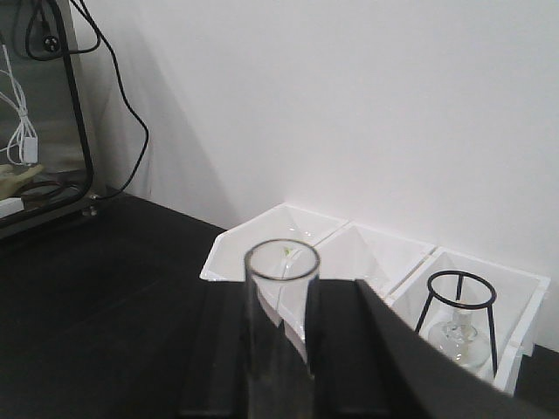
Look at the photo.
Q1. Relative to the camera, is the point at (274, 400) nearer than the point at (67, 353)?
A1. yep

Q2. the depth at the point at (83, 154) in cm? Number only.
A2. 106.8

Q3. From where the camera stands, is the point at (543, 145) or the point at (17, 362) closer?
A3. point at (543, 145)

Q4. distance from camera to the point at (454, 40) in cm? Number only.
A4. 58.0

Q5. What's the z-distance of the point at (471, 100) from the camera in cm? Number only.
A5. 59.0

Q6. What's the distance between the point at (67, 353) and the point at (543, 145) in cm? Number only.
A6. 72.7

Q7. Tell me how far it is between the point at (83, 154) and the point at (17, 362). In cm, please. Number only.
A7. 56.0

